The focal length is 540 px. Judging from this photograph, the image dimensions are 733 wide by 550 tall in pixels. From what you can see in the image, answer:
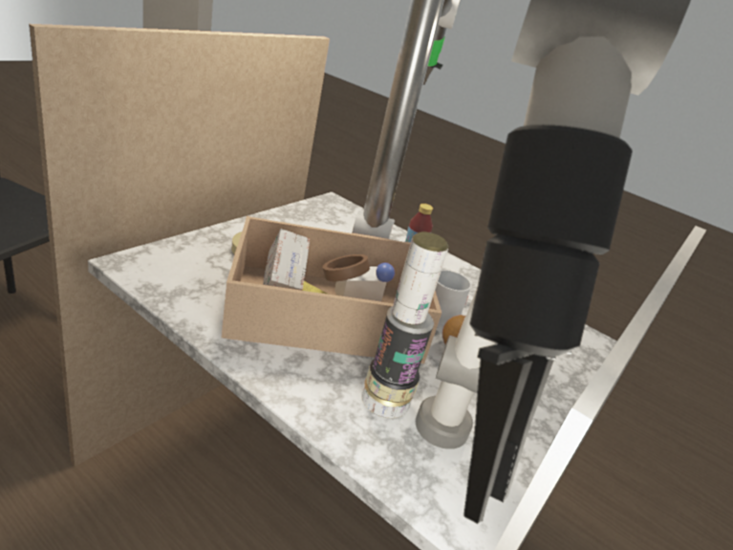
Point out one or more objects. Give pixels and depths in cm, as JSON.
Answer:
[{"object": "can", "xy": [420, 277], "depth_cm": 77.2}, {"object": "ball", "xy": [384, 273], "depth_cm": 111.2}, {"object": "box", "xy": [287, 261], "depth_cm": 102.4}]

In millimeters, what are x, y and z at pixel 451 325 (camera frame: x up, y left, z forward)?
(-99, -165, 1058)

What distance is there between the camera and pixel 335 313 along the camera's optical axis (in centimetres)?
96.4

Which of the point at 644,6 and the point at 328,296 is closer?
the point at 644,6

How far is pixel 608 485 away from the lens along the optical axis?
1852 mm

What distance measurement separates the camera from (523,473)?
2.807ft

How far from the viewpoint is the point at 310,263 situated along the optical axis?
47.18 inches

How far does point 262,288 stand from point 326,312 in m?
0.120

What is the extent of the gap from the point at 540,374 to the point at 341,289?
0.820 meters

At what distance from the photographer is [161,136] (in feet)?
4.037

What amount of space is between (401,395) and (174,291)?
1.648 feet

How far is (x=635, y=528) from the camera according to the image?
1.721 metres

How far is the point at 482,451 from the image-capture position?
0.309m

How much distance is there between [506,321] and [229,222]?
1147 mm

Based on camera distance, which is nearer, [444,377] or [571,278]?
[571,278]

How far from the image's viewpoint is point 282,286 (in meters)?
0.999

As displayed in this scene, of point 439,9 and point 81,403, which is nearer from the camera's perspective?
point 439,9

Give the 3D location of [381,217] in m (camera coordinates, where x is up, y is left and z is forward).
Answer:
(0.127, -0.034, 1.209)
